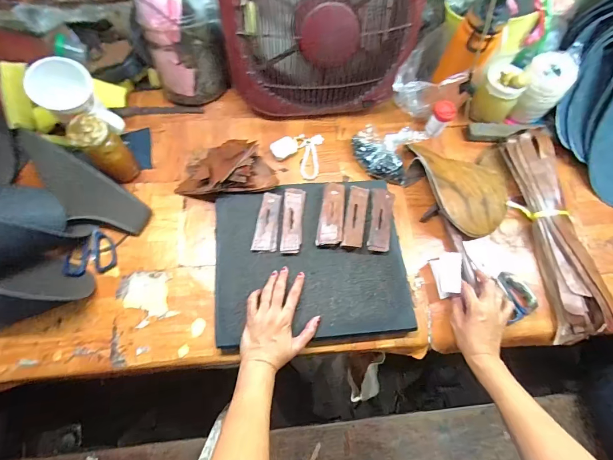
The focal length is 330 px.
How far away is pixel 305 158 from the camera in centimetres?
70.5

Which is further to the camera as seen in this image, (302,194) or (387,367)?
(387,367)

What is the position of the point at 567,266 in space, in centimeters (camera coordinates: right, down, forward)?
(46.7, 6.5, 59.6)

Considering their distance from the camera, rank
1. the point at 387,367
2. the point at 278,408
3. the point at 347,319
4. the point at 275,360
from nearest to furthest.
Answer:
the point at 275,360 → the point at 347,319 → the point at 278,408 → the point at 387,367

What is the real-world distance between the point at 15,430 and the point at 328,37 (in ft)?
4.144

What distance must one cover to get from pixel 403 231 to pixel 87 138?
58.0 cm

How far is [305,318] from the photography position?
55.9cm

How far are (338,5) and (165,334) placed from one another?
0.613m

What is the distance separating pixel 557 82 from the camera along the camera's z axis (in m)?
0.683

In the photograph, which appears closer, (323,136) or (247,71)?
(247,71)

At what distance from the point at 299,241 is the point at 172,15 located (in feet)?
1.514

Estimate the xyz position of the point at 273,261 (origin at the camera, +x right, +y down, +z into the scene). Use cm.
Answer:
(-5.9, 5.6, 59.1)

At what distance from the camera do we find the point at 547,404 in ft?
2.566

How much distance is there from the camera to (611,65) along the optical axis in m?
0.720

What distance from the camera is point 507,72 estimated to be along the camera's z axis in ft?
2.267

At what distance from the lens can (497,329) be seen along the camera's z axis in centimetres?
54.0

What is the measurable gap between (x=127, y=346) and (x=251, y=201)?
1.068 ft

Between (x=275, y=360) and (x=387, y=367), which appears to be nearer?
(x=275, y=360)

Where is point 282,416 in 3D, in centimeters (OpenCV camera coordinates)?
(-7.6, 58.6, 104.7)

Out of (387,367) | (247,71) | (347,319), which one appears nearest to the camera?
(347,319)

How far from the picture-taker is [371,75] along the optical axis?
2.467 ft

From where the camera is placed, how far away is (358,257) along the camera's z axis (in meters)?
0.592

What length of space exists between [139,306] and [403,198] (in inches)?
21.32
